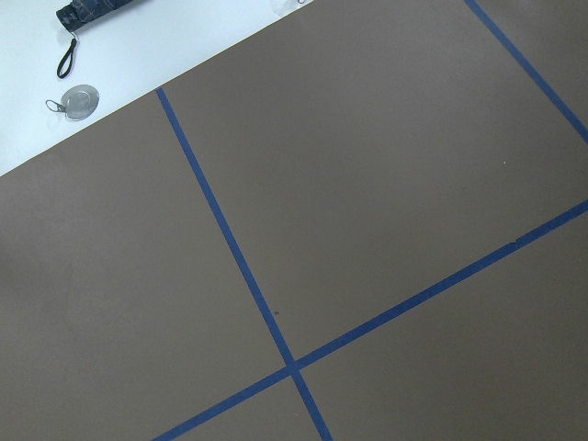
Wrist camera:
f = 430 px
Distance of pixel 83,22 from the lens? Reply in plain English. Roughly 29.5 inches from the viewpoint.
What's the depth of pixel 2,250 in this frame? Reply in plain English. Approximately 21.7 inches.
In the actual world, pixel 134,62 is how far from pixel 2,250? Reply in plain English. Just about 14.5 inches.
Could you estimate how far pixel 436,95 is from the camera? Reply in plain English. About 20.2 inches from the camera.
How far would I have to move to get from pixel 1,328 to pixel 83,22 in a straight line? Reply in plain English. The distance is about 21.0 inches.
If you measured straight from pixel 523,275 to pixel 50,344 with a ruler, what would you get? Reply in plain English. Close to 21.3 inches.
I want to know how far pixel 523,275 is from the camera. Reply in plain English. Somewhere near 17.4 inches.
